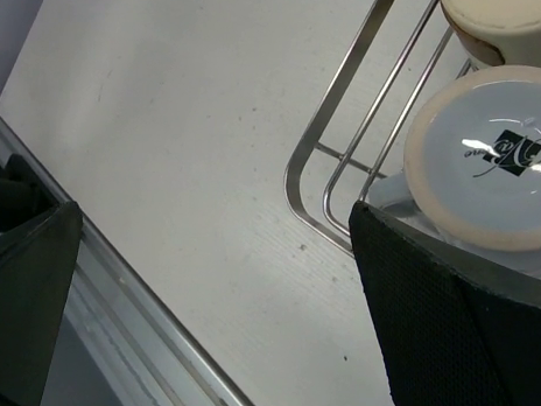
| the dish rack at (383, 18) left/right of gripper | right |
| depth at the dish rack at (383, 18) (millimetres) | 307 |
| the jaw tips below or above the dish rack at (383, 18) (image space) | below |
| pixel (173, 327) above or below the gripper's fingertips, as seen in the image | below |
